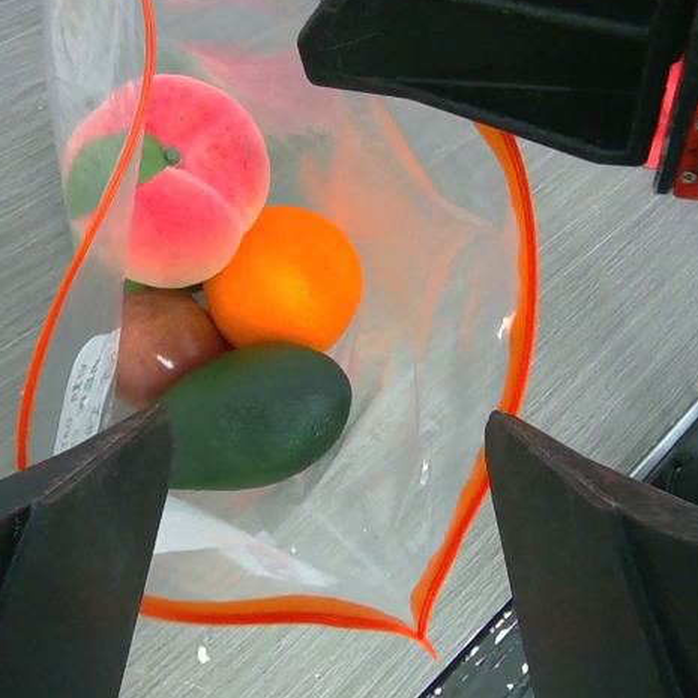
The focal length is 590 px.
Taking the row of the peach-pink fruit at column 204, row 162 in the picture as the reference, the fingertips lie below it.
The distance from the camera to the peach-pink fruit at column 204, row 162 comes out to 218 mm.
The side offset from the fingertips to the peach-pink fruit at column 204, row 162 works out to 47 mm left.
